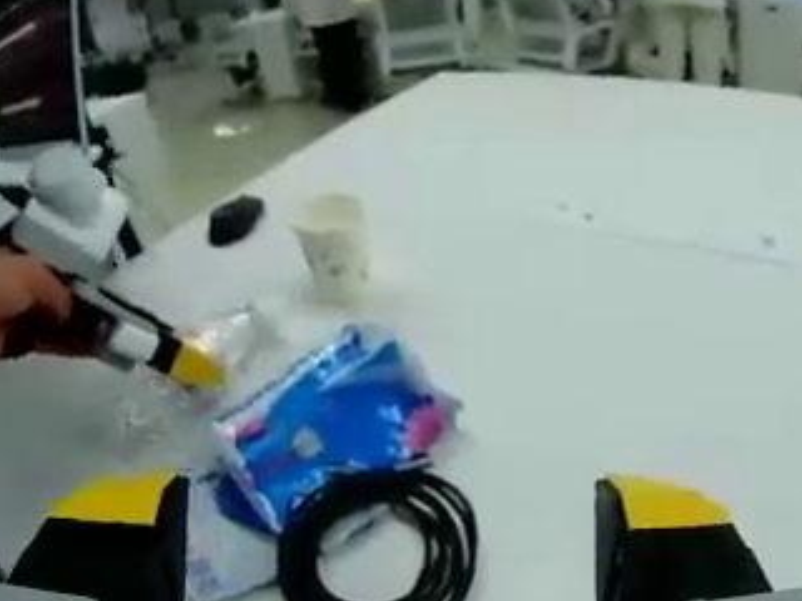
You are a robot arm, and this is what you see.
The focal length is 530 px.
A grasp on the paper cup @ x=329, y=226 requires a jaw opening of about 55 millimeters.
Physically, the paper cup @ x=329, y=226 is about 105 millimeters in length.
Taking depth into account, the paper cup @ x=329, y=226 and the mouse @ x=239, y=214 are 197 millimeters apart.
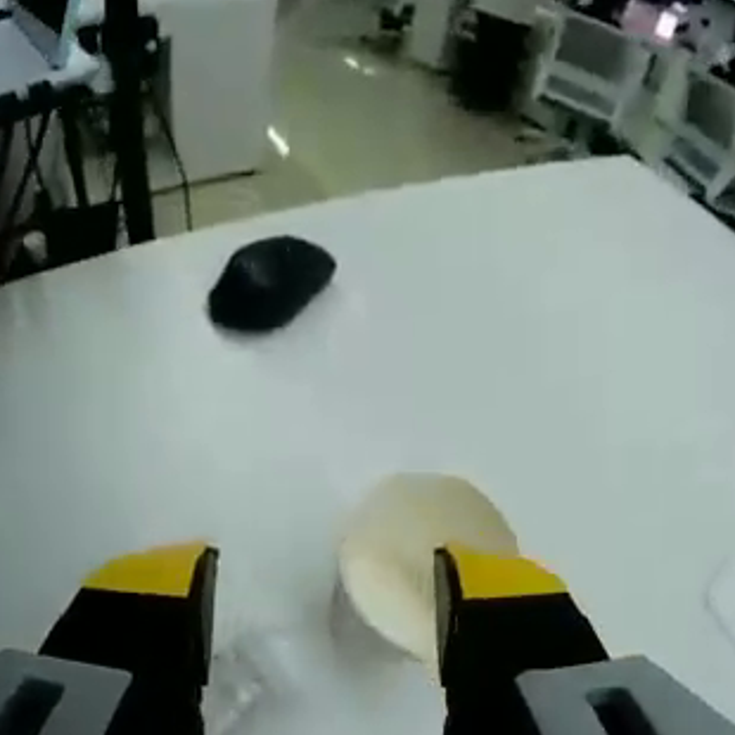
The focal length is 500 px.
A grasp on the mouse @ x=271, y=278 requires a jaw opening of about 61 millimeters.
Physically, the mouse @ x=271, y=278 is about 87 millimeters in length.
